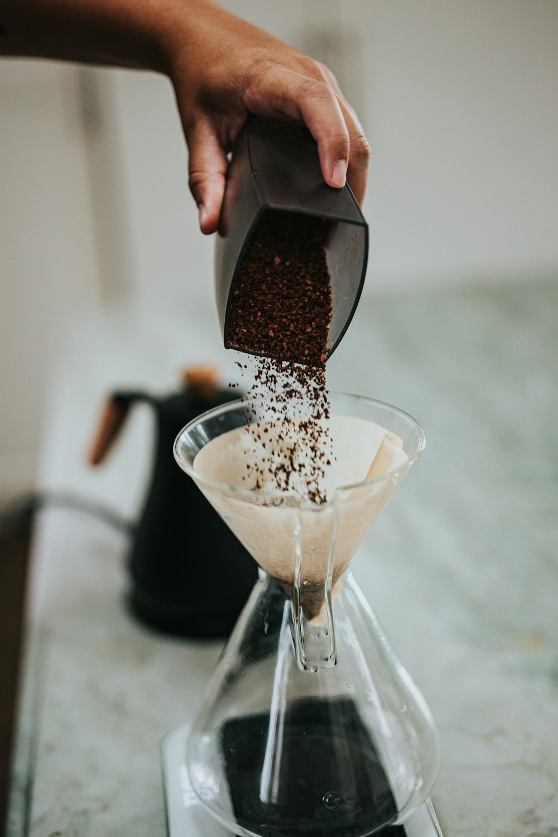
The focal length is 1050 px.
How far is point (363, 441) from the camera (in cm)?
58.9
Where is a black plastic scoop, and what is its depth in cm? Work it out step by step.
Pixel: (287, 191)
Opposite edges: (250, 119), (337, 345)
Span in the image = √((337 - 250)² + (345 - 119)²) = 242 px
Actual span ≈ 12.9 cm
Distance = focal length · actual span / span in the image = 1050 · 12.9 / 242 = 56.0 cm
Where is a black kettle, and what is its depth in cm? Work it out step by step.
Pixel: (179, 522)
Opposite edges: (159, 399), (199, 635)
Span in the image = √((199 - 159)² + (635 - 399)²) = 239 px
Actual span ≈ 17.5 cm
Distance = focal length · actual span / span in the image = 1050 · 17.5 / 239 = 76.9 cm
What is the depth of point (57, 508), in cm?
94.5
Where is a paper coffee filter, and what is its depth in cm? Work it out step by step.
Pixel: (302, 522)
Opposite edges: (213, 506), (394, 490)
Span in the image = √((394 - 213)² + (506 - 490)²) = 182 px
Actual span ≈ 9.4 cm
Distance = focal length · actual span / span in the image = 1050 · 9.4 / 182 = 54.2 cm
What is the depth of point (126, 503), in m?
0.96
